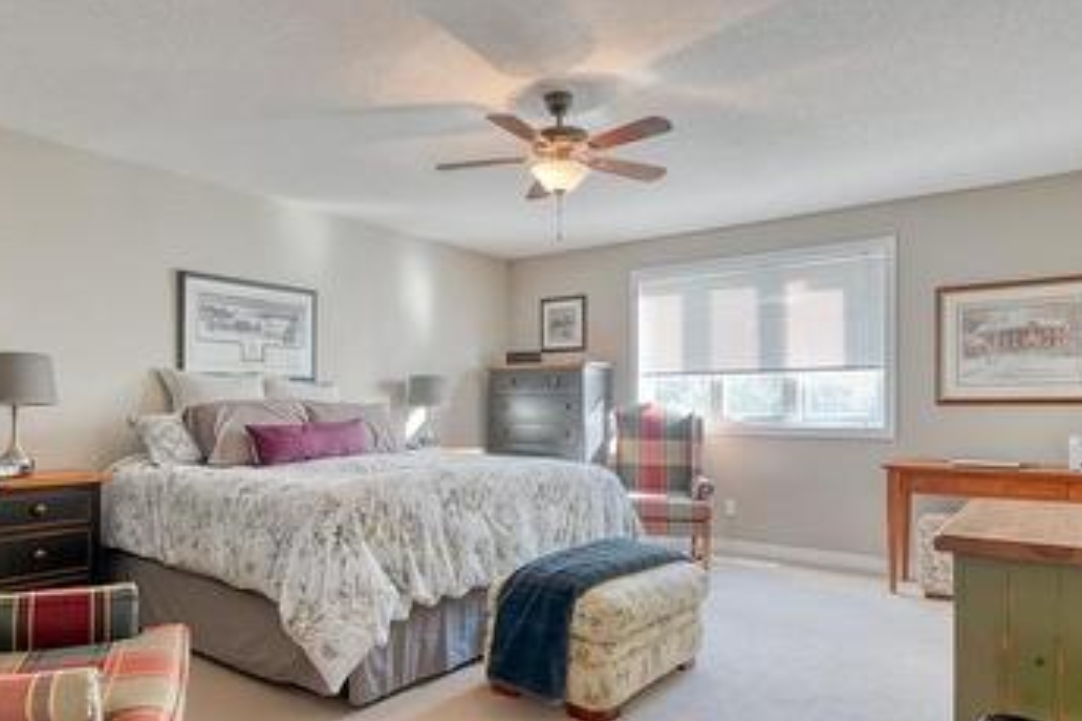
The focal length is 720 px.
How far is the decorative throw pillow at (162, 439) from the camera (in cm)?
370.3
